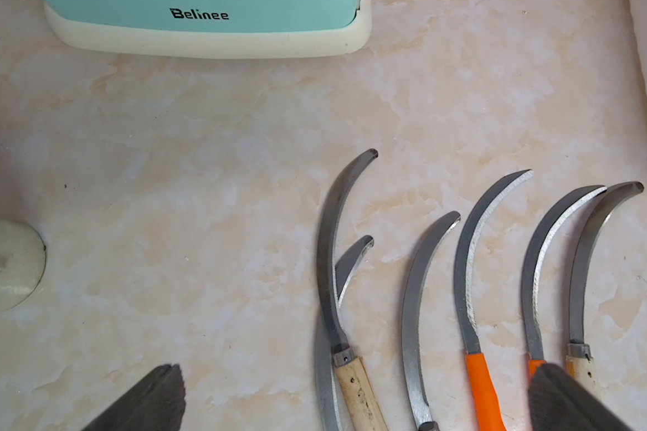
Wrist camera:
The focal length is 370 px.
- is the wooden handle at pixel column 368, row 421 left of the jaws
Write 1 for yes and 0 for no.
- 0
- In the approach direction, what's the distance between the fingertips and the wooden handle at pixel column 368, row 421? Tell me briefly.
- Around 0.102 metres forward.
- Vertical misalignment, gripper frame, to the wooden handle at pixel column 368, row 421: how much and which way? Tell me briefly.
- Should be 0.180 metres down.
